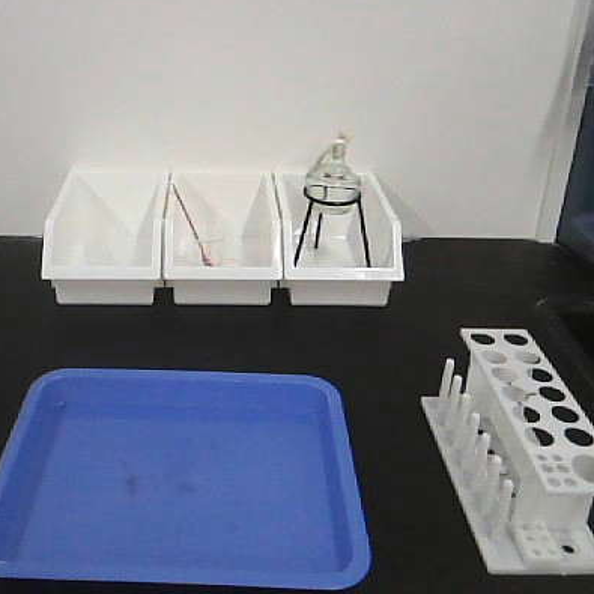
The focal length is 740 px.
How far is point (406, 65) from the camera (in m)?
1.07
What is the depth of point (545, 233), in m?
1.17
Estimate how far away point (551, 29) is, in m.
1.05
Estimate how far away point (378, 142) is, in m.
1.11
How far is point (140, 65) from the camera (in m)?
1.07
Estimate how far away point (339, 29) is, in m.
1.05
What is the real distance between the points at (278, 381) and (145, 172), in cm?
45.3
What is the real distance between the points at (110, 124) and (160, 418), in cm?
48.9
